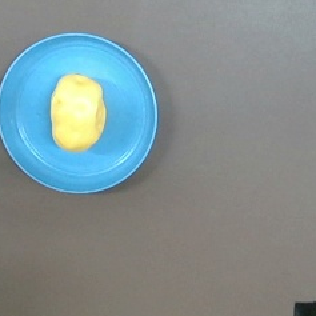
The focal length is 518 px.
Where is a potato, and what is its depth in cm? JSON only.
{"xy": [76, 114], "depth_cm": 60.6}
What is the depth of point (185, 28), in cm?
63.7
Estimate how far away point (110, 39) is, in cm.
64.2
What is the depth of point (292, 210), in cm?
66.9
